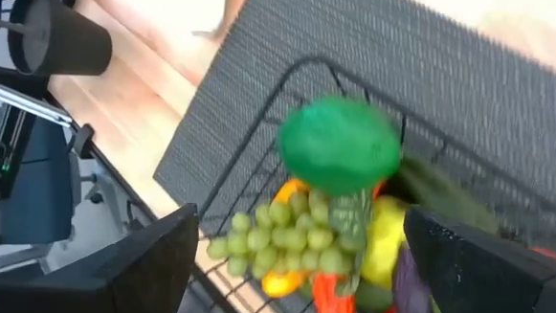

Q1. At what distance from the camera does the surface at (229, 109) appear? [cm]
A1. Approximately 39.5 cm.

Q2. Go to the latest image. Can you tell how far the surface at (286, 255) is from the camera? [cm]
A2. Approximately 25.1 cm.

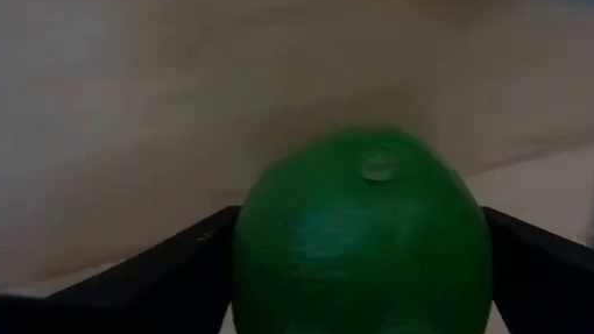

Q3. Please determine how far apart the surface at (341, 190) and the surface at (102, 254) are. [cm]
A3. Approximately 11.5 cm.

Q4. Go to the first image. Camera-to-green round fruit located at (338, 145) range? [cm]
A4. Approximately 19.6 cm.

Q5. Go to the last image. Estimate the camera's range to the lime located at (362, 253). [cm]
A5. Approximately 7.4 cm.

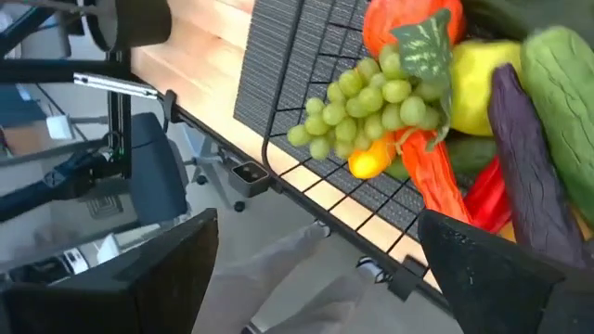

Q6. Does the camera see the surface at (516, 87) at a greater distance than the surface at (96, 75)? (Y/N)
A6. N.

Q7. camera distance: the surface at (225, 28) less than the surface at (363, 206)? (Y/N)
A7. N.

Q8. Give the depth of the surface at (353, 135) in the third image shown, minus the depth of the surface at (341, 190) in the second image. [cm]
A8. 16.6 cm.

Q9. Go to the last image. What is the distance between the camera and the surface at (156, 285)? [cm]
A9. Approximately 6.4 cm.

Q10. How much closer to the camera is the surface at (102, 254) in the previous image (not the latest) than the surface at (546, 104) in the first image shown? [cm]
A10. 9.8 cm.

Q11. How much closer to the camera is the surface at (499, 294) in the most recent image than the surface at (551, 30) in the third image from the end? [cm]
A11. 17.8 cm.

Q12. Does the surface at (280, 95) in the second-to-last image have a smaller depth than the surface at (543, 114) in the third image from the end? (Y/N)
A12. Y.

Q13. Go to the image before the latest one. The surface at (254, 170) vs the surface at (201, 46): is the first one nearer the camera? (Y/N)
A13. N.

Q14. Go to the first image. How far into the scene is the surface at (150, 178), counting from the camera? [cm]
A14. Approximately 46.5 cm.

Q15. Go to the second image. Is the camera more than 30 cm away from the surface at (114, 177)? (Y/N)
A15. N.

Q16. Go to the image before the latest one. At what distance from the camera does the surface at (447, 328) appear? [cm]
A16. Approximately 7.6 cm.

